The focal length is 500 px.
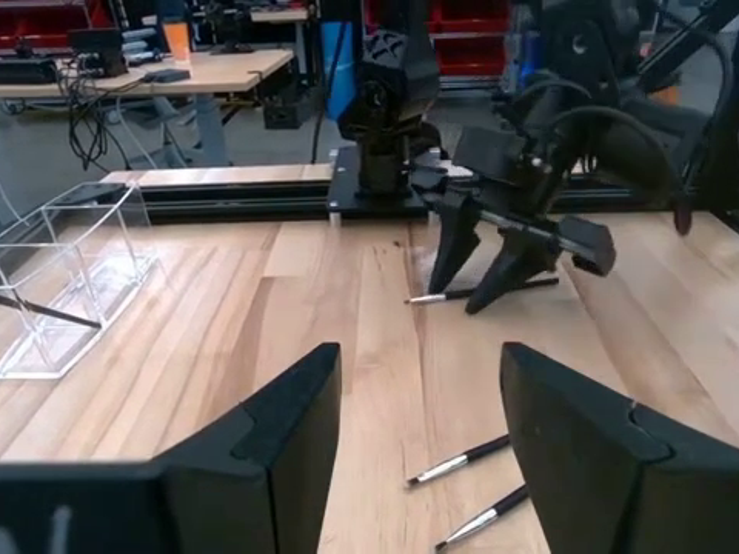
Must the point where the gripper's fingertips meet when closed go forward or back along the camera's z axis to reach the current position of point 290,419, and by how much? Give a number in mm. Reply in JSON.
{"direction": "back", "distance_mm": 39}

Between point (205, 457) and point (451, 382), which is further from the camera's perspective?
point (451, 382)

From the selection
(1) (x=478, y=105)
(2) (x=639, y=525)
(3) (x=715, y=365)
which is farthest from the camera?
(1) (x=478, y=105)

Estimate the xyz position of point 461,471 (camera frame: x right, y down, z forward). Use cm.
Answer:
(5.2, 11.0, 27.9)

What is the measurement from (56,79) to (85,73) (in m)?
0.10

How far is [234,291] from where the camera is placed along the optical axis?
0.45 meters

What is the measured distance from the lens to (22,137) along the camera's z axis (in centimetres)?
354.1

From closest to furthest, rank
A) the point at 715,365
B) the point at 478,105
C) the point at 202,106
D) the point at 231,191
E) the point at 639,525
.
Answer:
1. the point at 639,525
2. the point at 715,365
3. the point at 231,191
4. the point at 202,106
5. the point at 478,105

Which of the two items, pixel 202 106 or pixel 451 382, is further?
pixel 202 106

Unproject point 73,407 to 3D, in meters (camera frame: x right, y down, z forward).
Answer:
(-0.199, 0.087, 0.334)

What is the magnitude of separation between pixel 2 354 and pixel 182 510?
0.44 metres

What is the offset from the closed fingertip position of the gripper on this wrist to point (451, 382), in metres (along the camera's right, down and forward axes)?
(0.044, 0.052, 0.230)

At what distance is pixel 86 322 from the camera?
39.6 cm

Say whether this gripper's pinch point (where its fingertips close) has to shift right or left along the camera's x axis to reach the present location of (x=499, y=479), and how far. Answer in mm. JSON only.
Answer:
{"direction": "right", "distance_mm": 60}

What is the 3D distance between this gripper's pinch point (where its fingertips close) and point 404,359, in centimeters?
25.5

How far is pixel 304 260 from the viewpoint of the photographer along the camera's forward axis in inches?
19.19

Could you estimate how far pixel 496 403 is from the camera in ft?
1.05

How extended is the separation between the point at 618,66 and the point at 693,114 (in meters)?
0.07

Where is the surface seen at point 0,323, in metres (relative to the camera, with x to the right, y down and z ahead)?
(-0.309, 0.039, 0.419)

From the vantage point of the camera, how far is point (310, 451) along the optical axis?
0.08 metres

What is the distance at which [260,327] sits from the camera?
15.76 inches

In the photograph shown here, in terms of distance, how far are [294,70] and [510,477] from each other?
2.22 m

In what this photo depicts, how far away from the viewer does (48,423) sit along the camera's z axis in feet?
1.06

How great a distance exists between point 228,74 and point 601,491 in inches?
74.50

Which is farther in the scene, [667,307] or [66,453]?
[667,307]

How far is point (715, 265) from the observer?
0.45m

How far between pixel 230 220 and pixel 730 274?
19.80 inches
